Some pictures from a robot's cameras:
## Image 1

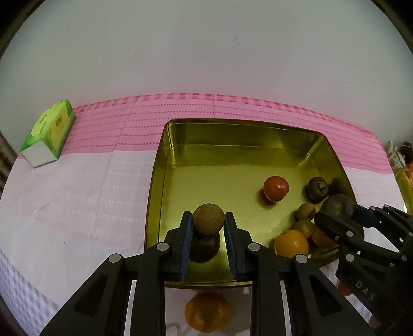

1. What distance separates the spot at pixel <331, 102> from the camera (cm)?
26.5 centimeters
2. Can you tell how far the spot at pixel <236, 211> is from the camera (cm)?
17.2 centimeters
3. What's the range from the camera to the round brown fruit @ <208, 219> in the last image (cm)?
10.6 centimeters
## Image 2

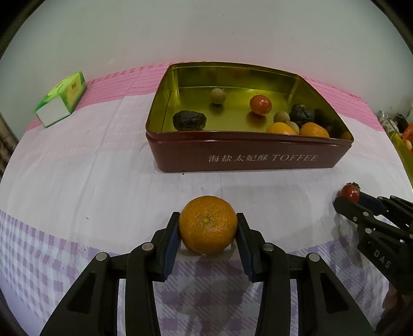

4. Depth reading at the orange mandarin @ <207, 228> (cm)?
9.1 centimeters
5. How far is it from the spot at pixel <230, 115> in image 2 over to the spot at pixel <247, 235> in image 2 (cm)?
16.5 centimeters
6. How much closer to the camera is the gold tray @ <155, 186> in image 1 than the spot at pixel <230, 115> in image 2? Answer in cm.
6.2 centimeters
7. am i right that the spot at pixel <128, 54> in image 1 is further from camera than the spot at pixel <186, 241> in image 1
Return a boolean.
true
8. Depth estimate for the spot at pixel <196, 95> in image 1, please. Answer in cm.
28.5 centimeters
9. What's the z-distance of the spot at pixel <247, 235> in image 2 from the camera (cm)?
8.5 centimeters
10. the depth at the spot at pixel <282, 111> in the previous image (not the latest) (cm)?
28.2 centimeters
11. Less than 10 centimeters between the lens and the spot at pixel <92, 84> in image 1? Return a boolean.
false
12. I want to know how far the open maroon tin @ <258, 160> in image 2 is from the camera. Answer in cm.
14.3 centimeters
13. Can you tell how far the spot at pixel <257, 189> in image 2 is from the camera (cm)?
14.4 centimeters
